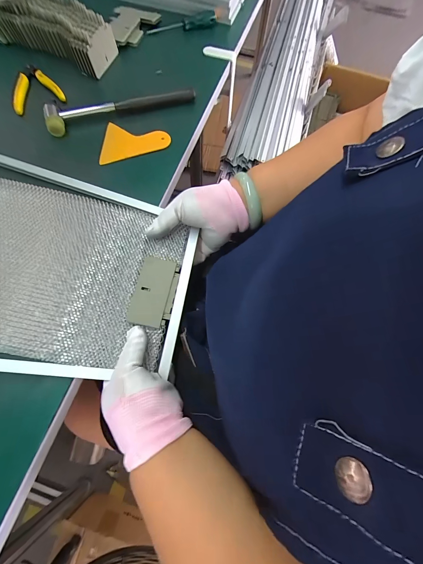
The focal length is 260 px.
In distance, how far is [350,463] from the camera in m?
0.103

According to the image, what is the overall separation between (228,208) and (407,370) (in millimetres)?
241

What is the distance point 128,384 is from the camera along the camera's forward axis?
9.57 inches

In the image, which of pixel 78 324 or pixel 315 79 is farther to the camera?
pixel 315 79

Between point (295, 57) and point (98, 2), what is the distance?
479 mm

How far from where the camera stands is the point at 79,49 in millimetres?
417

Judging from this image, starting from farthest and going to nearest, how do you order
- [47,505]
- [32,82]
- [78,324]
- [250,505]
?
[47,505], [32,82], [78,324], [250,505]

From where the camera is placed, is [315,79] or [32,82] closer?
[32,82]

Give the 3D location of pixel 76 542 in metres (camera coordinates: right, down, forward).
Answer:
(-0.328, 0.631, 0.625)

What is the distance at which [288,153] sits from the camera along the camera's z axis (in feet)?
1.047

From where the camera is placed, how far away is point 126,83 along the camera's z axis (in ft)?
1.705

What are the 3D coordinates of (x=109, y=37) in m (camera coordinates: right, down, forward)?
(-0.175, -0.420, 0.444)

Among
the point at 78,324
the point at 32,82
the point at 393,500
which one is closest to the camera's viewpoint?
the point at 393,500

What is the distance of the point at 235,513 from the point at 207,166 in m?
1.495

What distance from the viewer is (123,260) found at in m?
0.324

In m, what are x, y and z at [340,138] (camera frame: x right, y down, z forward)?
(0.148, -0.164, 0.295)

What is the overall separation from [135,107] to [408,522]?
1.724ft

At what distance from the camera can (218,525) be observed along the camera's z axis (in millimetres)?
197

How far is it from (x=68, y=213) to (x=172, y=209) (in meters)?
0.138

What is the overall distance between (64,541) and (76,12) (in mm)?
1125

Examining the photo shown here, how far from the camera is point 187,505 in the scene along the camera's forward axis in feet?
0.667

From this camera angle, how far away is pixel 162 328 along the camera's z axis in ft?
1.004

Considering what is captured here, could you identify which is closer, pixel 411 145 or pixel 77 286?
pixel 411 145
